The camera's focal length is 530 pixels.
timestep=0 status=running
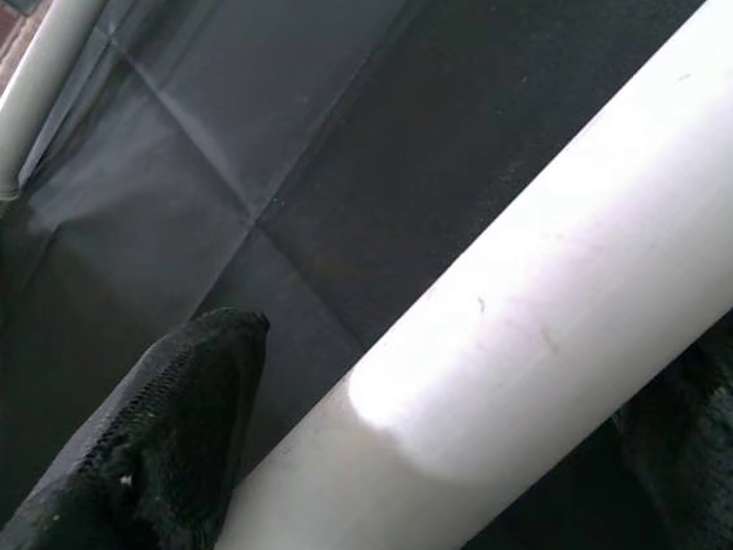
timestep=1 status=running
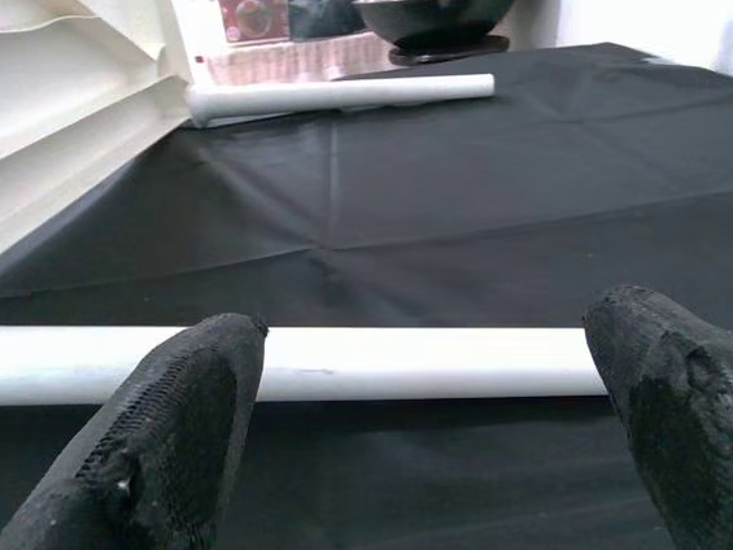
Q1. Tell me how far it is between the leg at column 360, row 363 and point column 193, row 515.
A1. Roughly 4.9 inches

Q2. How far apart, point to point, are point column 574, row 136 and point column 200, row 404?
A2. Roughly 17.8 inches

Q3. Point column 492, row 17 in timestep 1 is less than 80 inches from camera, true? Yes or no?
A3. Yes

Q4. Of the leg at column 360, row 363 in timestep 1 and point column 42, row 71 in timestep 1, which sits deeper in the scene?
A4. Point column 42, row 71 in timestep 1

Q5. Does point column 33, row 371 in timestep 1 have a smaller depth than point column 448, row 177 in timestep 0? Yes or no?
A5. No

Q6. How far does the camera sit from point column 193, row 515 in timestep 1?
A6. Roughly 2.8 inches

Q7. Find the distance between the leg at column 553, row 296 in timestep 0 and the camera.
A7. Roughly 2.7 inches

